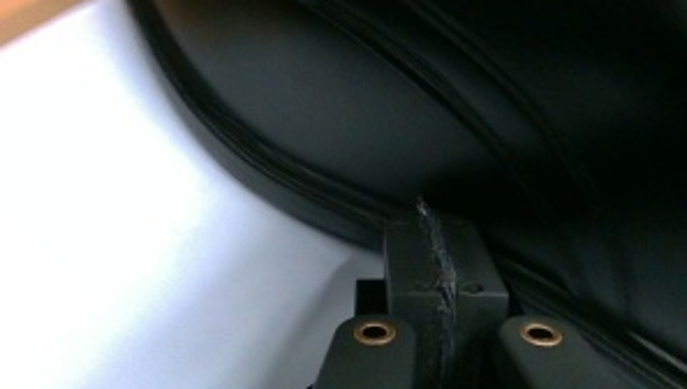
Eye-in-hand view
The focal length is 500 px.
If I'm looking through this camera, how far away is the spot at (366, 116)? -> 10.0 centimeters
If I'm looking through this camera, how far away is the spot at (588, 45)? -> 8.3 centimeters
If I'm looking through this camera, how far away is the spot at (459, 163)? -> 9.0 centimeters
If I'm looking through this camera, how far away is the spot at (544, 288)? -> 9.0 centimeters
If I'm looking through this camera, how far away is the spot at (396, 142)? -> 9.6 centimeters
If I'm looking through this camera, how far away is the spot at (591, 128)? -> 7.2 centimeters
